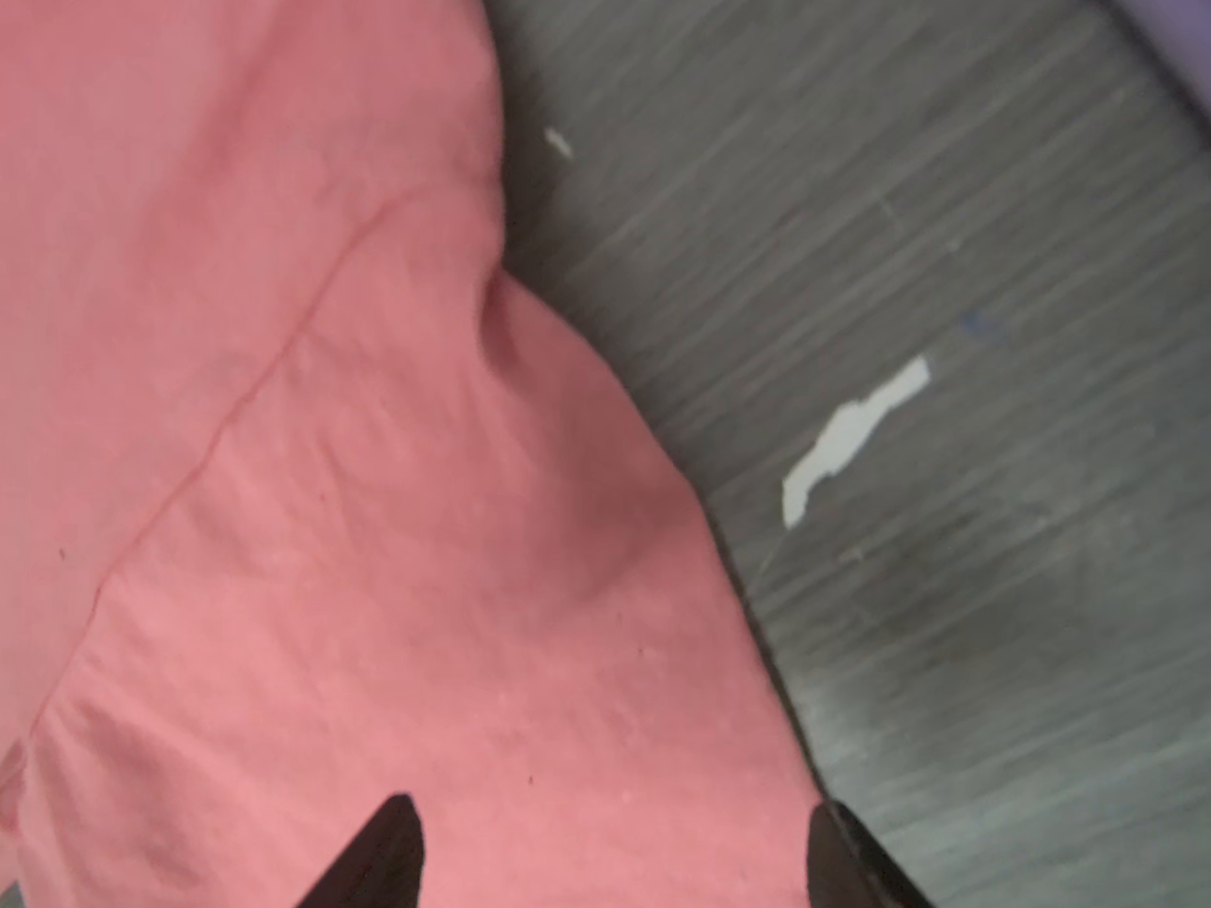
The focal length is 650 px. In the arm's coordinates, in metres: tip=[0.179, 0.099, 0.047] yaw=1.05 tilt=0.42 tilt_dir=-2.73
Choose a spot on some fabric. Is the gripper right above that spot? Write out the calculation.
Fabric: at (209, 532)
Going straight down, the gripper lands at: (678, 684)
Offset right in the picture ~ -0.112 m
Offset up in the picture ~ 0.020 m
Picture right, in the arm's axes = (cos(yaw), sin(yaw)) = (cos(1.05), sin(1.05)) = (0.498, 0.867)
Picture up, in the arm's axes = (-sin(yaw), cos(yaw)) = (-0.867, 0.498)
Move = offset right * picture right + offset up * picture up = -0.112 * (0.498, 0.867) + 0.020 * (-0.867, 0.498) = (-0.073, -0.087) m
Target = tip + move = (0.179, 0.099) + (-0.073, -0.087) = (0.106, 0.012) m
Length of the move = sqrt((-0.073)**2 + (-0.087)**2) = 0.114 m
Lined up (within 0.02 m)? 0.114 >= 0.02, so no
